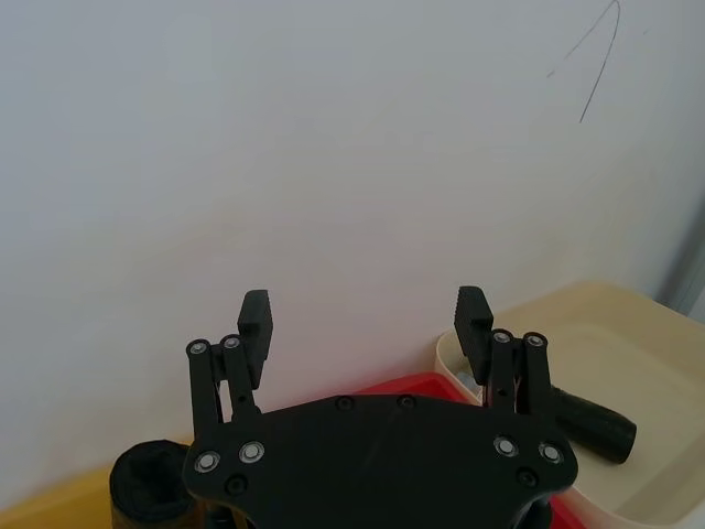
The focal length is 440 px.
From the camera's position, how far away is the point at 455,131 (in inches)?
14.09

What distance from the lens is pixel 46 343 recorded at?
24.2 centimetres

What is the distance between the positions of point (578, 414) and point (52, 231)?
505 millimetres

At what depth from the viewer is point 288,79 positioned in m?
0.259

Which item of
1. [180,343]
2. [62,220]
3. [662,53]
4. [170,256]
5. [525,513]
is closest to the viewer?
[525,513]

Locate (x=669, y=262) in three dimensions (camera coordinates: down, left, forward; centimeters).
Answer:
(-0.7, -61.8, 83.4)

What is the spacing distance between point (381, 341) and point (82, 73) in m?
0.318

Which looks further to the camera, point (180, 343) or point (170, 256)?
point (180, 343)

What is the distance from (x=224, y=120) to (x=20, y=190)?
0.350 ft

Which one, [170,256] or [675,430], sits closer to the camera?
[170,256]

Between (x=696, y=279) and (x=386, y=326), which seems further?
(x=696, y=279)

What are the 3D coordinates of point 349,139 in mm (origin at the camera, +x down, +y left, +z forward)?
(-89, 1, 303)

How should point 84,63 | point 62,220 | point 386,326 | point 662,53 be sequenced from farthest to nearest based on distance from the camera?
1. point 662,53
2. point 386,326
3. point 62,220
4. point 84,63

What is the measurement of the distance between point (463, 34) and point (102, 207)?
0.884ft

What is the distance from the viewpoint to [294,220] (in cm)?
30.7

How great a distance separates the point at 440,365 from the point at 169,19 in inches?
14.70

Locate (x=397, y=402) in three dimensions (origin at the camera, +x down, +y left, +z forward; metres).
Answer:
(0.037, -0.012, 0.118)

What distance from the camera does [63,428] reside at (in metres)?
0.267

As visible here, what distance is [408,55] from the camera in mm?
298

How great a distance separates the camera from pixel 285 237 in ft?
1.012

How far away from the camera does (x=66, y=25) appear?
0.190 m

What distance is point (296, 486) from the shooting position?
9.8 centimetres

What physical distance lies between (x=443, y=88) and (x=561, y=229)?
297 millimetres
